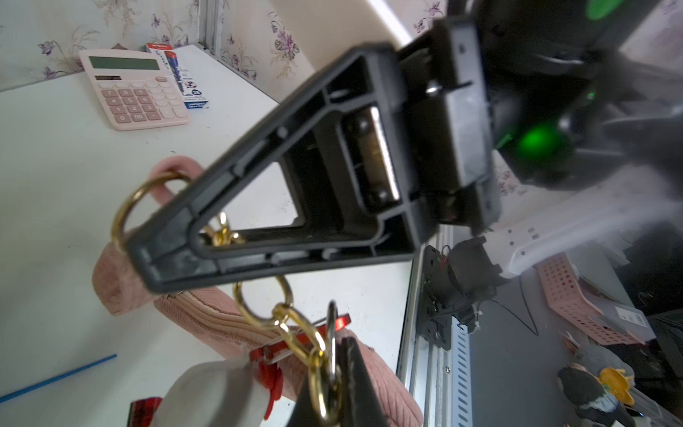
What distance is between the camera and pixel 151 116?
1.365ft

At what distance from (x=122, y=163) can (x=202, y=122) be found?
161mm

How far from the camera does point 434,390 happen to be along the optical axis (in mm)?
392

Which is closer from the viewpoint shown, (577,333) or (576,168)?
(576,168)

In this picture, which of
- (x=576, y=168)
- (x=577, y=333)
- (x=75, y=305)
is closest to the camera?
(x=576, y=168)

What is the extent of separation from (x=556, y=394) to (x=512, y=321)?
0.439 ft

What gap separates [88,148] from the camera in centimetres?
35.4

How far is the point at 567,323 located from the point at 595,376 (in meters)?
0.150

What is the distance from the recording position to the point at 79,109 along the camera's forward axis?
38.1 centimetres

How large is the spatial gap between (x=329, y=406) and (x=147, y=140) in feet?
1.629

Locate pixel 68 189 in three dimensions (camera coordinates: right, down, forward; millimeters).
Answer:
(-362, -30, 316)

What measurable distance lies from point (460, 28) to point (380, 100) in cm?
2.8

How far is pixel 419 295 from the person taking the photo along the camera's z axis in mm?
484

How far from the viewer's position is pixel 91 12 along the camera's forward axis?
0.422m

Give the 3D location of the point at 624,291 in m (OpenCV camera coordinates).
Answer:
(0.781, 0.201, 0.686)

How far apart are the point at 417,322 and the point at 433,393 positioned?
0.324ft

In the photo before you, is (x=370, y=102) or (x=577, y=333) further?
(x=577, y=333)

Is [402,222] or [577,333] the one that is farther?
[577,333]

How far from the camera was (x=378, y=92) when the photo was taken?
7.4cm

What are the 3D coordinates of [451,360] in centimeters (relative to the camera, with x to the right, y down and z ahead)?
(19.3, 24.2, 43.6)

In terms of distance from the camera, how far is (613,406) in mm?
456

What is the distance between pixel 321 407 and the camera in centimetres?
6.3

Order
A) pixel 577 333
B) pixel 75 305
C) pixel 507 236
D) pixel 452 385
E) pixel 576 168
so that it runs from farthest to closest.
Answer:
1. pixel 577 333
2. pixel 452 385
3. pixel 507 236
4. pixel 75 305
5. pixel 576 168
